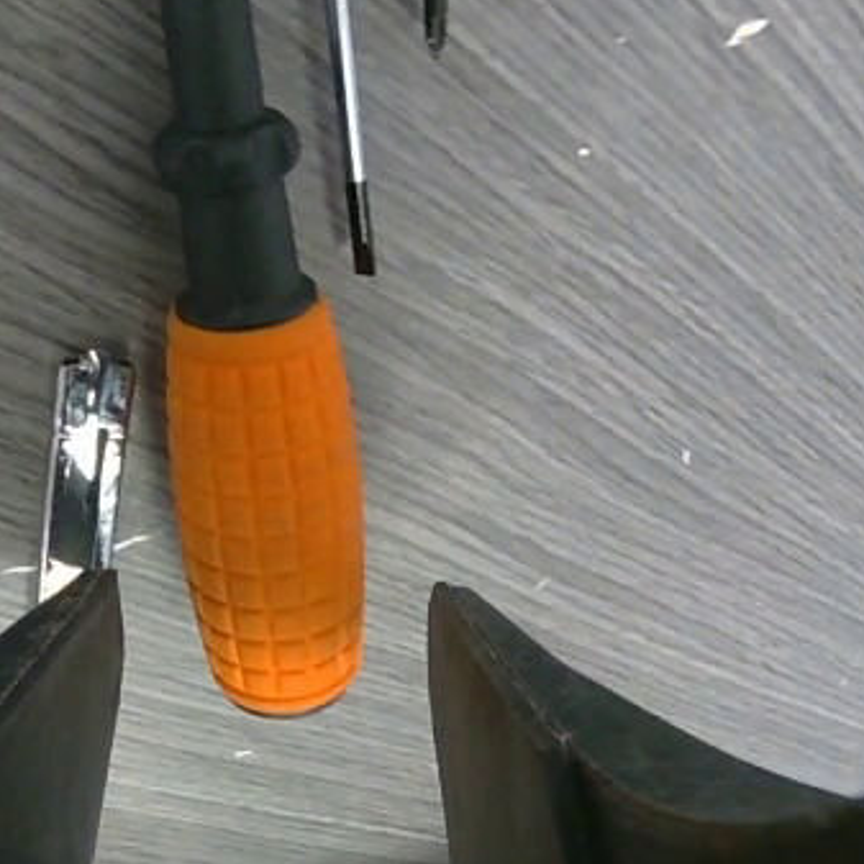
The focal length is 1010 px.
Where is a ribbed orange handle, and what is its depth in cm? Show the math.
Pixel: (265, 442)
Edges: (177, 517), (358, 503)
Apparent size = sqrt((358 - 177)^2 + (517 - 503)^2) = 182 px
True size: about 2.5 cm
Distance from the camera = focal length * true size / apparent size = 1010 * 2.5 / 182 = 13.9 cm
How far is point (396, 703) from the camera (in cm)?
20.0
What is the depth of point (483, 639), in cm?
11.4
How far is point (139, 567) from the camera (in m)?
0.159
